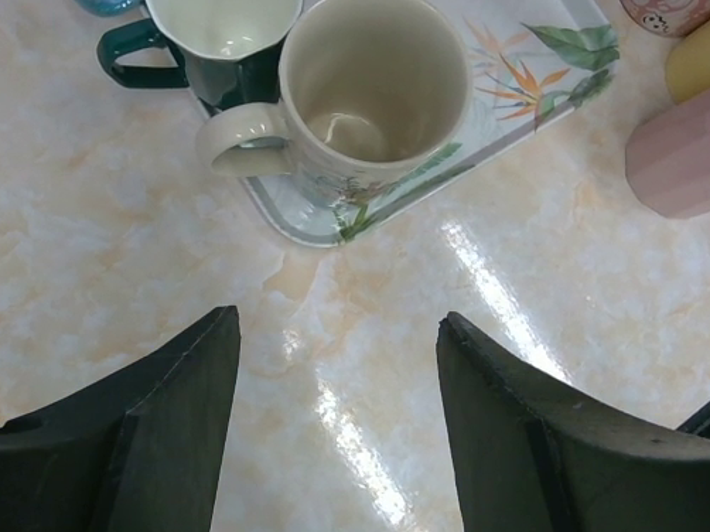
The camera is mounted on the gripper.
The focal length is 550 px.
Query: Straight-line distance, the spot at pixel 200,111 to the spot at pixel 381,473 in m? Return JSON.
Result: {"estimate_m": 0.280}
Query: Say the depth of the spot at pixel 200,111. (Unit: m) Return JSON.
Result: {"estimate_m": 0.386}
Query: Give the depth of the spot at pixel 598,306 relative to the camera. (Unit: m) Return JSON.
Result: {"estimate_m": 0.416}
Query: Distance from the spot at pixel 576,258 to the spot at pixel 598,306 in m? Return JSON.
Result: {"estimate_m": 0.039}
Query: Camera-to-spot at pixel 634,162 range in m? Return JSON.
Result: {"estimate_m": 0.425}
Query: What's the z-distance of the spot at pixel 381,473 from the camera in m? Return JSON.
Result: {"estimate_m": 0.374}
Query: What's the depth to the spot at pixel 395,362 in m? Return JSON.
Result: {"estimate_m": 0.385}
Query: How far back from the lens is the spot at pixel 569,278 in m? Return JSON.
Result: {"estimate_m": 0.415}
